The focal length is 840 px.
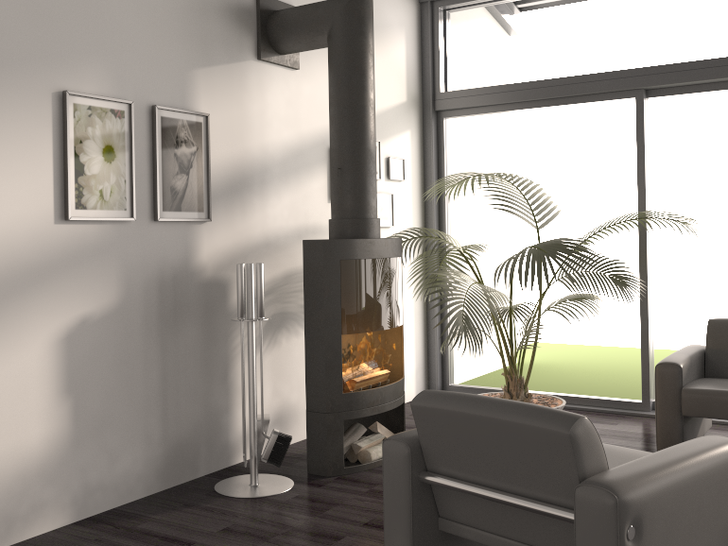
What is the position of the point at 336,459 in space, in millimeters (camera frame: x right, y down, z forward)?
(-147, 973, 4423)

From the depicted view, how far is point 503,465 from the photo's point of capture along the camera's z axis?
2702 mm

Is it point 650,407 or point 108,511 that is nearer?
point 108,511

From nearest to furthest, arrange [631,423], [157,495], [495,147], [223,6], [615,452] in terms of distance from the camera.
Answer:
[615,452]
[157,495]
[223,6]
[631,423]
[495,147]

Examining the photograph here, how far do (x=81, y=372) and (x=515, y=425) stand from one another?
82.8 inches

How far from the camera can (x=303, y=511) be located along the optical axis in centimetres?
387

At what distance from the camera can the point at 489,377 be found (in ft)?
24.2

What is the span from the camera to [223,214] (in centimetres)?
458

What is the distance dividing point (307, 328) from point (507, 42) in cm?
466

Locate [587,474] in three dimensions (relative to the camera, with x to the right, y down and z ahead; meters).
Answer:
(0.66, 0.59, 2.51)

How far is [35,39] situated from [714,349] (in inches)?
161

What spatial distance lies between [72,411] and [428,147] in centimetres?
367

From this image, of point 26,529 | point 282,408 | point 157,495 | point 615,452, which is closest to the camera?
point 615,452

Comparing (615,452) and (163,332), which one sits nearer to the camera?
(615,452)

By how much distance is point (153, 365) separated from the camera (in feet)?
13.6

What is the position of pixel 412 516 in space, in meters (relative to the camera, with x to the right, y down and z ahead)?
(0.17, 0.84, 2.95)

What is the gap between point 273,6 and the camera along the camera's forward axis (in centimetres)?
489

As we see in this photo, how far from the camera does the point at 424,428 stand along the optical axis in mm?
2911

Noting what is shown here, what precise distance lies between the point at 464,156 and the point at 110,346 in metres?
4.09

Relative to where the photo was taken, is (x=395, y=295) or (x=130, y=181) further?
(x=395, y=295)

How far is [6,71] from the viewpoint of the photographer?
3.42 m

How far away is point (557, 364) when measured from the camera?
8.06 m

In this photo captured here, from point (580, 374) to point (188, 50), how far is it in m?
4.69
